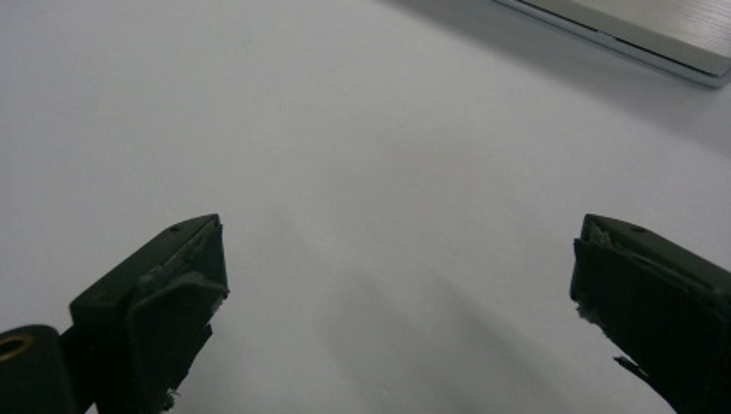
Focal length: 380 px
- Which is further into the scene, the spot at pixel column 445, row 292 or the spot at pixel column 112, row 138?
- The spot at pixel column 112, row 138 is the more distant one.
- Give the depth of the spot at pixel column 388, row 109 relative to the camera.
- I'd say 184 millimeters.
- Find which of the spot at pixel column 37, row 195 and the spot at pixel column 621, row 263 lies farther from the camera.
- The spot at pixel column 37, row 195 is further.
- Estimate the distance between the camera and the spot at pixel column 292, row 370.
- Estimated at 122 millimeters.
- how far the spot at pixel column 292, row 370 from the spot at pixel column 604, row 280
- About 94 millimeters apart.
